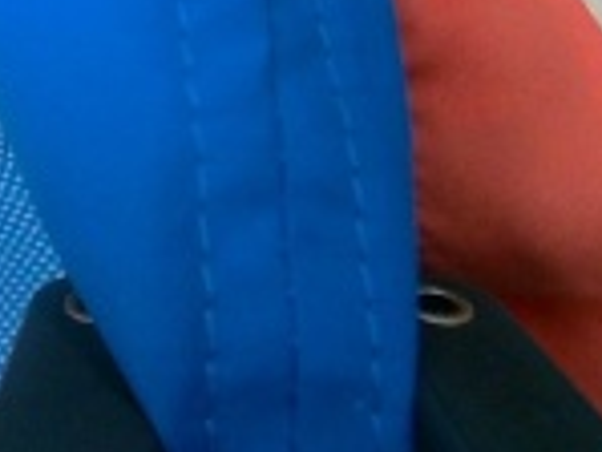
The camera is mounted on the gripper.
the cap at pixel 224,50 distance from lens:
7.3 cm
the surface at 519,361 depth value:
7.7 cm
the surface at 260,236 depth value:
7.1 cm
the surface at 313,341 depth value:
7.1 cm
